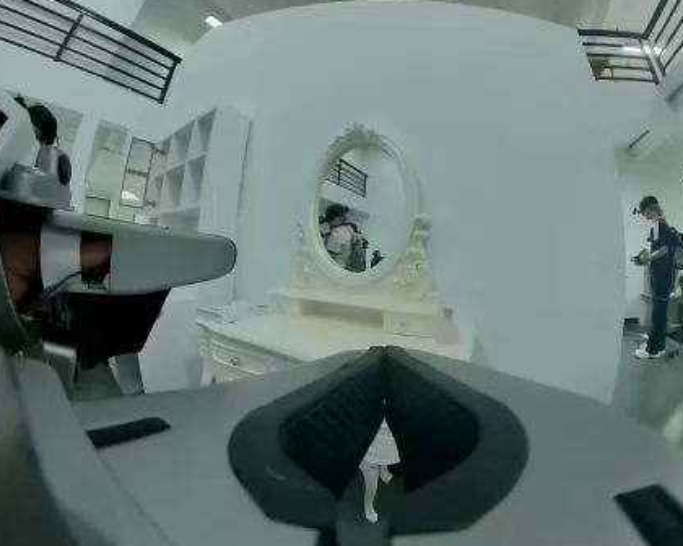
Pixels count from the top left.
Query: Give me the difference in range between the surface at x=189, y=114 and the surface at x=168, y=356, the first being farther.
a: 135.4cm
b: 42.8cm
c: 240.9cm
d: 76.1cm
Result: d
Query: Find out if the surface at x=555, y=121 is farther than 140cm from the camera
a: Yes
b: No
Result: b
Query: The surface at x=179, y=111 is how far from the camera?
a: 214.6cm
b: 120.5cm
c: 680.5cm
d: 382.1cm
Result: a
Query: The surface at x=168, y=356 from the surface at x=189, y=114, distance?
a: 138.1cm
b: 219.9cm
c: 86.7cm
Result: b
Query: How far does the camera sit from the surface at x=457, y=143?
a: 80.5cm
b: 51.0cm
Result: a
